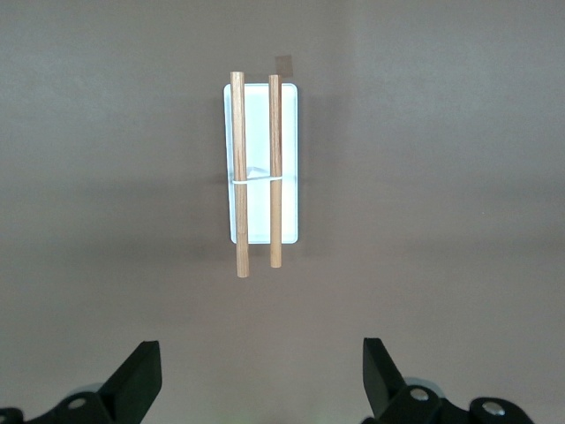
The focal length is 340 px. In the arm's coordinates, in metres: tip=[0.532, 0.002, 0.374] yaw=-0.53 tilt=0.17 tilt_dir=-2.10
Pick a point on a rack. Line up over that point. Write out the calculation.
Rack: at (290, 159)
Where the gripper would land: (276, 209)
Offset right in the picture: about 0.021 m
Offset up in the picture: about 0.053 m
Picture right, in the arm's axes = (cos(yaw), sin(yaw)) = (cos(-0.53), sin(-0.53)) = (0.863, -0.506)
Picture up, in the arm's axes = (-sin(yaw), cos(yaw)) = (0.506, 0.863)
Move = offset right * picture right + offset up * picture up = 0.021 * (0.863, -0.506) + 0.053 * (0.506, 0.863) = (0.045, 0.035) m
Goal = tip + move = (0.532, 0.002) + (0.045, 0.035) = (0.577, 0.037) m
Distance to move = sqrt(0.045^2 + 0.035^2) = 0.057 m
Already lined up (within 0.02 m)? 0.057 >= 0.02, so no
